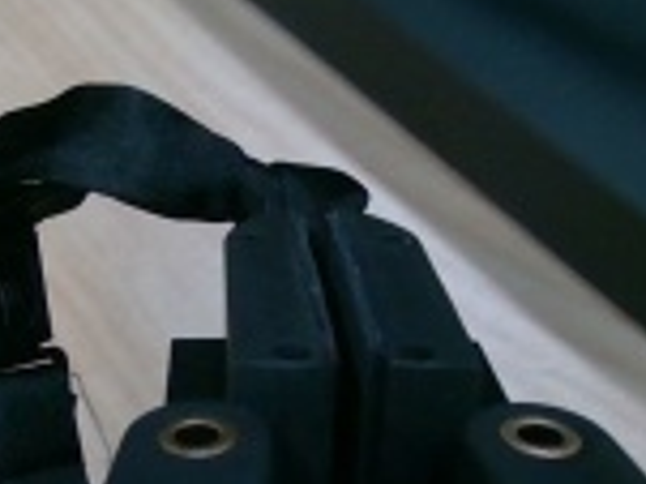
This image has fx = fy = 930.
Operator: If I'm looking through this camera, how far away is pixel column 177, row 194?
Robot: About 4.6 inches
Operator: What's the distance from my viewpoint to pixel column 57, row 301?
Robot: About 7.4 inches
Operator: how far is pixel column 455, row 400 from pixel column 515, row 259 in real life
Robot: About 4.8 inches
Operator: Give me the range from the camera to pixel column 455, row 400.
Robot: About 3.1 inches
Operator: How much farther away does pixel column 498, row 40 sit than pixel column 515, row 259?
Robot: About 1.3 inches
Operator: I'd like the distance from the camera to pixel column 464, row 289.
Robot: About 7.6 inches
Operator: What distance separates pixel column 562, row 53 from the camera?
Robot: About 9.1 inches
